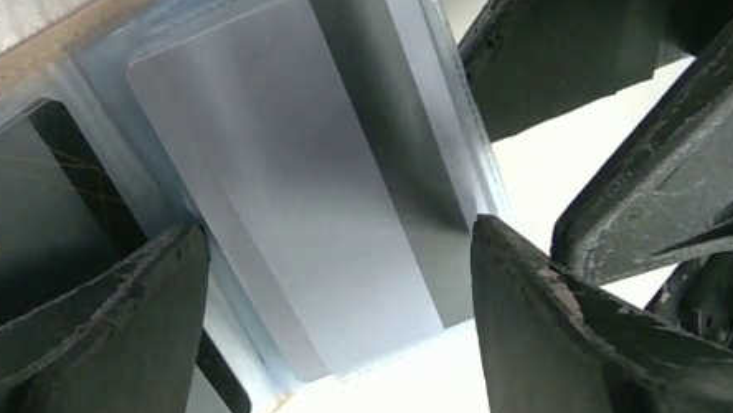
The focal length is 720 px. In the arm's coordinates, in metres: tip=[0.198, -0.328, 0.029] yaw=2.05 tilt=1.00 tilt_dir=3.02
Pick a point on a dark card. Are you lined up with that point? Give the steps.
Dark card: pixel (14, 228)
Going straight down, the gripper lands at: (333, 233)
Error right in the picture ≈ -0.058 m
Error up in the picture ≈ 0.006 m
Picture right, in the arm's axes = (cos(yaw), sin(yaw)) = (cos(2.05), sin(2.05)) = (-0.461, 0.887)
Picture up, in the arm's axes = (-sin(yaw), cos(yaw)) = (-0.887, -0.461)
Move = error right × picture right + error up × picture up = -0.058 × (-0.461, 0.887) + 0.006 × (-0.887, -0.461) = (0.021, -0.054) m
New position = tip + move = (0.198, -0.328) + (0.021, -0.054) = (0.219, -0.382) m
Length of the move = √(0.021² + (-0.054)²) = 0.058 m
Lined up (within 0.02 m)? 0.058 ≥ 0.02, so no
